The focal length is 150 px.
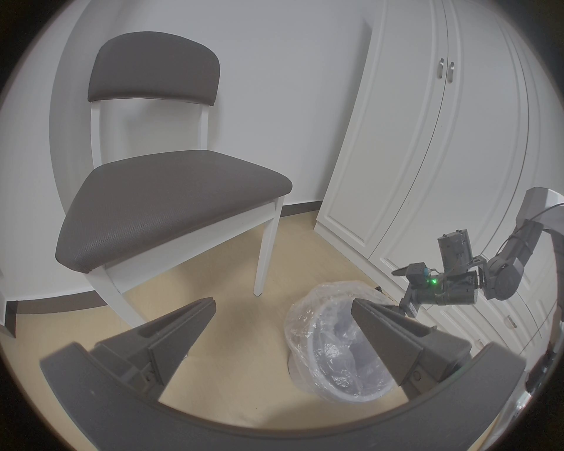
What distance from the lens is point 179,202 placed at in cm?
15.3

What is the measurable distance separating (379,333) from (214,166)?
35.3 centimetres

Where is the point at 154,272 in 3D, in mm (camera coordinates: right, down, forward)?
(-161, 58, 154)

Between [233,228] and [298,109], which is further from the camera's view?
[298,109]

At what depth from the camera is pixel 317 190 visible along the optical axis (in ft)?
3.78

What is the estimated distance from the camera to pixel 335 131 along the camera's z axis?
0.90m

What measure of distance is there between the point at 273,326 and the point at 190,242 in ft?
1.40

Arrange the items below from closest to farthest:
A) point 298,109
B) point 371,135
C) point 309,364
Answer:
1. point 309,364
2. point 371,135
3. point 298,109

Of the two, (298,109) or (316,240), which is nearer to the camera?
(298,109)

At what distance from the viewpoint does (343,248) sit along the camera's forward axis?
2.801ft

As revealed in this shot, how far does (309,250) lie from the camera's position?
0.83 metres

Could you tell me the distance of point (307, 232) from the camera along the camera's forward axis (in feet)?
3.23

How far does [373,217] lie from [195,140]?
0.85 m

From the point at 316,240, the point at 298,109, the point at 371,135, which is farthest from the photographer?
the point at 316,240

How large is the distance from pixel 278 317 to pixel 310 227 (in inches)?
26.62

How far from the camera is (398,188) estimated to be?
54.9cm

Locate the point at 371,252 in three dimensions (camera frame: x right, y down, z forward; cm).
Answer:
(45.8, 13.6, 70.4)

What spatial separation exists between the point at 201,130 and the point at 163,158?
0.21 m

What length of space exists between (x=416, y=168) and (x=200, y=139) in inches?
32.40

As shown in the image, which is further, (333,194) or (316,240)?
(316,240)

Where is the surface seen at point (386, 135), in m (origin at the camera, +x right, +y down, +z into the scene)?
(0.461, -0.402, 0.528)

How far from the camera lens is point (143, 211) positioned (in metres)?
0.12

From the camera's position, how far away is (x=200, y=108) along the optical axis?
15.41 inches
